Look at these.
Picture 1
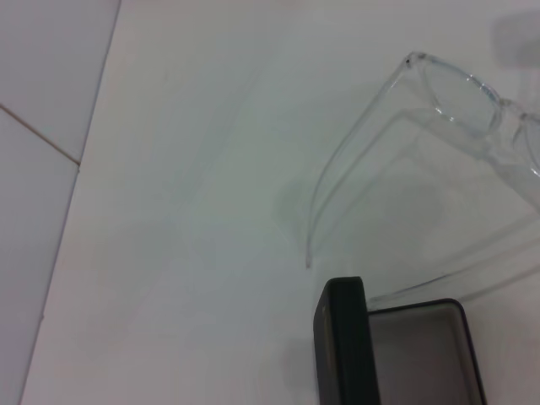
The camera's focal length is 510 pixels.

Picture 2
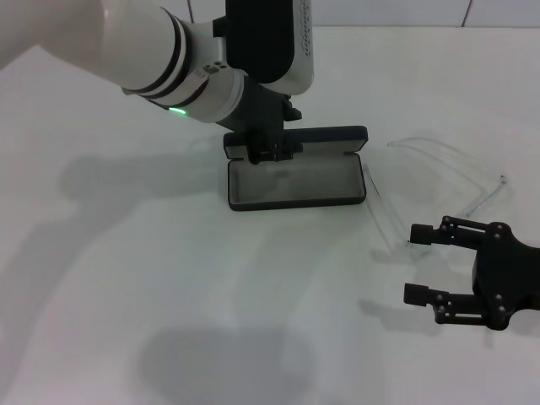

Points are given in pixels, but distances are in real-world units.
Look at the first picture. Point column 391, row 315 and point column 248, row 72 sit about 25 cm from each other.
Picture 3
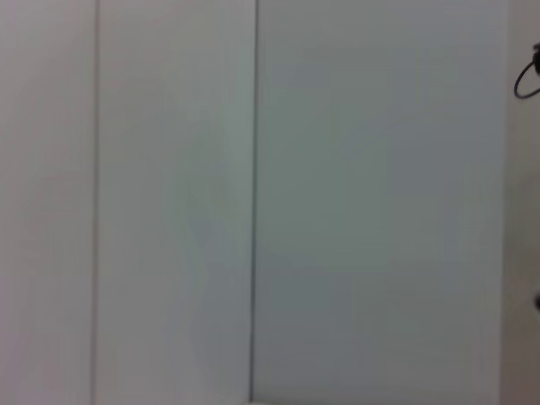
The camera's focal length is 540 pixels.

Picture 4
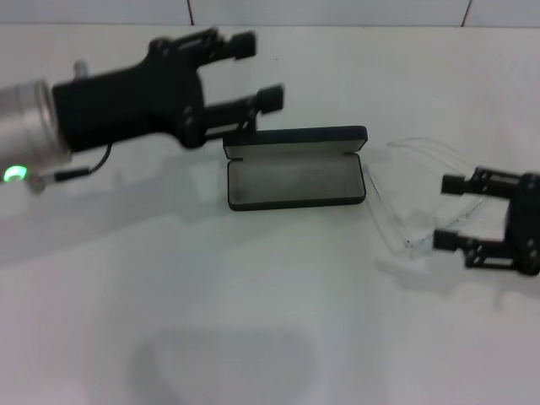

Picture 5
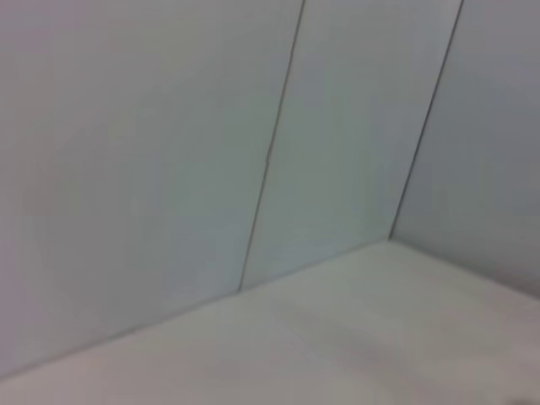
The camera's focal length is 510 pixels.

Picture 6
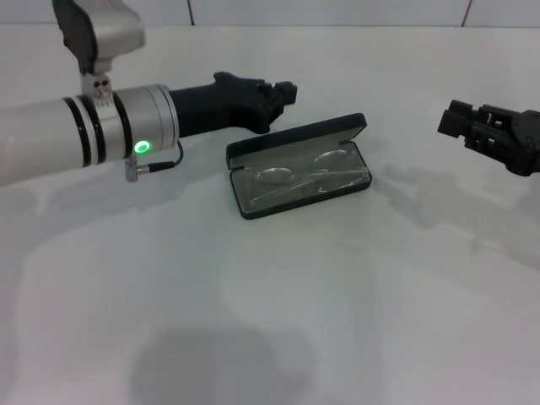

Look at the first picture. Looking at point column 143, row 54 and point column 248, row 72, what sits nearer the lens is point column 248, row 72.
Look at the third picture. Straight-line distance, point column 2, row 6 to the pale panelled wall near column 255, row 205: 51 cm.
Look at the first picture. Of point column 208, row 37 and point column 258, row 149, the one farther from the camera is point column 208, row 37.
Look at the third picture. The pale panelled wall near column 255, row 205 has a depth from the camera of 88 cm.
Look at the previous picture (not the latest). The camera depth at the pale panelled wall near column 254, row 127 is 44 cm.
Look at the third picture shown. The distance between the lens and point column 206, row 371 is 76 cm.
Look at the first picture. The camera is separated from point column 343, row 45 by 41 cm.
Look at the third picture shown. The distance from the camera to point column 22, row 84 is 45 cm.
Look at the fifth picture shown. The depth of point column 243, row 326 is 47 cm.
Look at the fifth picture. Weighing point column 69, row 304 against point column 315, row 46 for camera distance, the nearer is point column 69, row 304.
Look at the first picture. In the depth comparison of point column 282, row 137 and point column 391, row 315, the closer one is point column 391, row 315.
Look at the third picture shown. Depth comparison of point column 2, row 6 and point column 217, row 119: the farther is point column 217, row 119.
